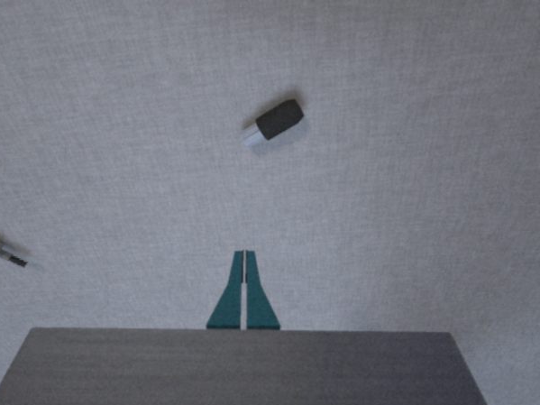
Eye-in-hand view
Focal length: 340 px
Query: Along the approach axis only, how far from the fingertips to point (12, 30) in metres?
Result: 0.129
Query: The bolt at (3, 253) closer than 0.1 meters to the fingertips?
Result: no
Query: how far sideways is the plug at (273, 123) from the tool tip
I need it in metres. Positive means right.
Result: +0.019
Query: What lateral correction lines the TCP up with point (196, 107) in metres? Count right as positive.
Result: -0.036
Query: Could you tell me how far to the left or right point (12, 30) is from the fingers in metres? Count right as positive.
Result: -0.148
